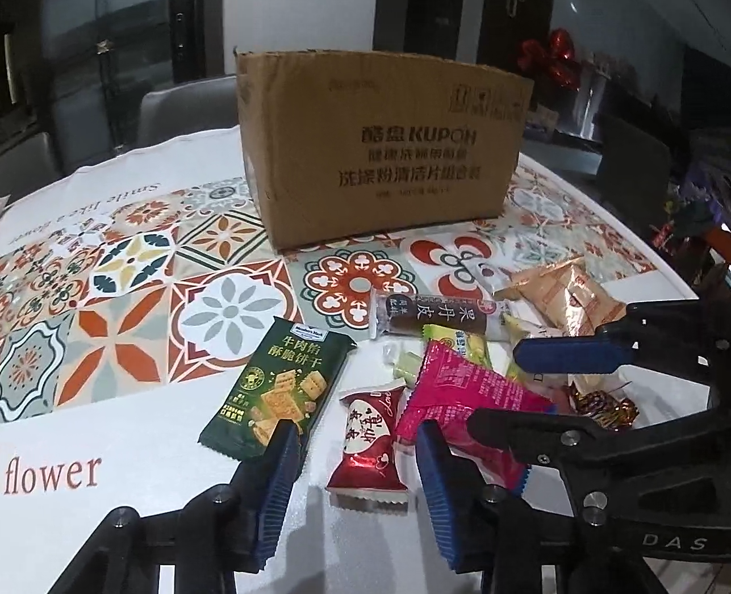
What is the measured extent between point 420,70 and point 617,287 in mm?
266

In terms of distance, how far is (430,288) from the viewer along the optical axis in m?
0.250

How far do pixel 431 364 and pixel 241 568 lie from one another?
0.447 feet

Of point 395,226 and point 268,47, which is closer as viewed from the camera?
point 395,226

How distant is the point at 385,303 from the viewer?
0.690ft

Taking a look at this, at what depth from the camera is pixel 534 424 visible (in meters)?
0.104

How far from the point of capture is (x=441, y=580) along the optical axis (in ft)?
0.361

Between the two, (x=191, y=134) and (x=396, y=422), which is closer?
(x=396, y=422)

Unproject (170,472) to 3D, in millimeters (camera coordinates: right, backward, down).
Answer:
(-96, -136, 84)

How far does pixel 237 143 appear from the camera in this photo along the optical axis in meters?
0.505

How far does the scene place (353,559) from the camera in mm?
117

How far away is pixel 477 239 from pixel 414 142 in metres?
0.111

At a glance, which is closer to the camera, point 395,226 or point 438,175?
point 438,175

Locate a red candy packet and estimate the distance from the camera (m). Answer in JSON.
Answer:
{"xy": [367, 448], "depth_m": 0.138}

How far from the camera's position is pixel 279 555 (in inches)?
4.52

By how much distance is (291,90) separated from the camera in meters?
0.187

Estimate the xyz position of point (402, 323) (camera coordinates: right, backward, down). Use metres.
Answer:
(0.022, -0.206, 0.016)

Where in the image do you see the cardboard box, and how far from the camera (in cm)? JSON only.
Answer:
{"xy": [380, 147], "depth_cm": 24.0}

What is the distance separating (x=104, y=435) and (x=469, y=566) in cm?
19.2
